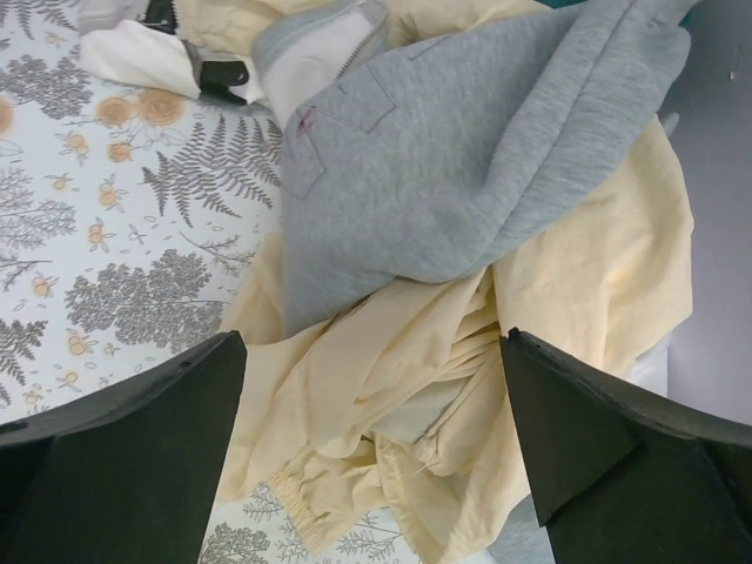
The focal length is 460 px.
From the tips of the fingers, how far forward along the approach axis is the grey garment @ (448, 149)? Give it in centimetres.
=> The grey garment @ (448, 149): 14.3 centimetres.
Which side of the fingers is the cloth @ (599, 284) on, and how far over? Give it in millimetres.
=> Roughly 109 millimetres to the right.
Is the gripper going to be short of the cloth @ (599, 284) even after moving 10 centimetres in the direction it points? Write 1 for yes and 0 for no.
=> 0
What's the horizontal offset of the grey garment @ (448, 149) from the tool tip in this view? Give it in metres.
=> It's 0.041 metres to the right.
